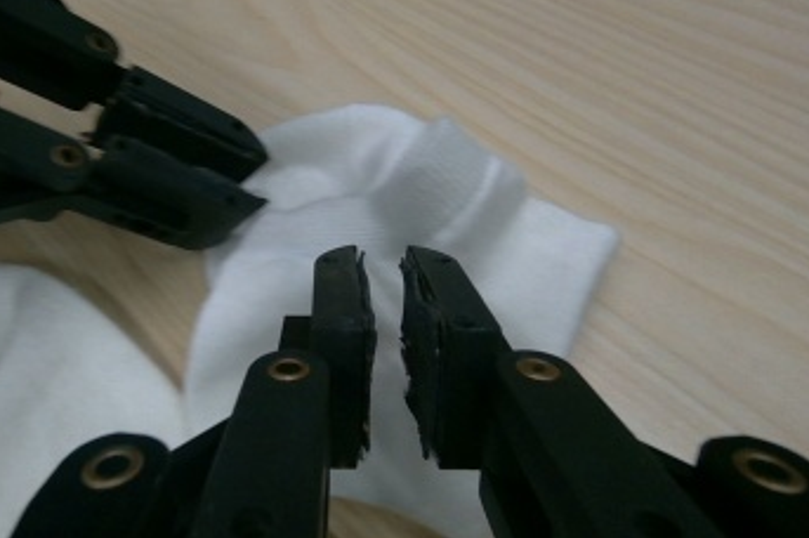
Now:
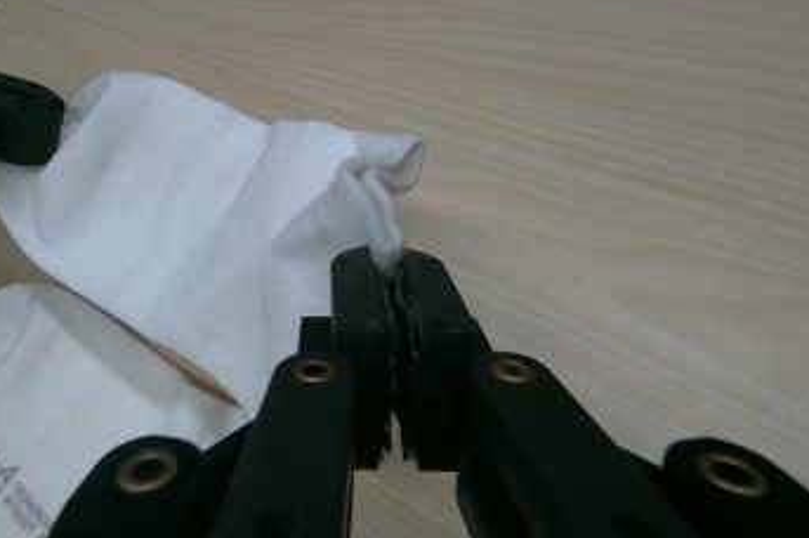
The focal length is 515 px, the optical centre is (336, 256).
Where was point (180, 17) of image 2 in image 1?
out of view
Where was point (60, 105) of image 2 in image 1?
moved
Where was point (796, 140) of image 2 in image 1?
out of view
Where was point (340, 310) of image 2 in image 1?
on the gripper
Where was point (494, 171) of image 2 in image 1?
[749, 232]
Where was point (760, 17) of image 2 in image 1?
out of view
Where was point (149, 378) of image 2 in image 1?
hidden
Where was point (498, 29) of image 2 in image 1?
[749, 8]
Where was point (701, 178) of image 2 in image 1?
out of view
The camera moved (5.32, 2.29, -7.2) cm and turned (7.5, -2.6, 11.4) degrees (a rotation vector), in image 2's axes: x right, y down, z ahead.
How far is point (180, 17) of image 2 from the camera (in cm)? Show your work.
Same point in image 1: out of view, so can't triangulate
Depth by eye ≈ 32.2 cm
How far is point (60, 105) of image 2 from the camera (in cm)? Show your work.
Same point in image 1: it moved, so can't triangulate
Depth by eye ≈ 18.3 cm
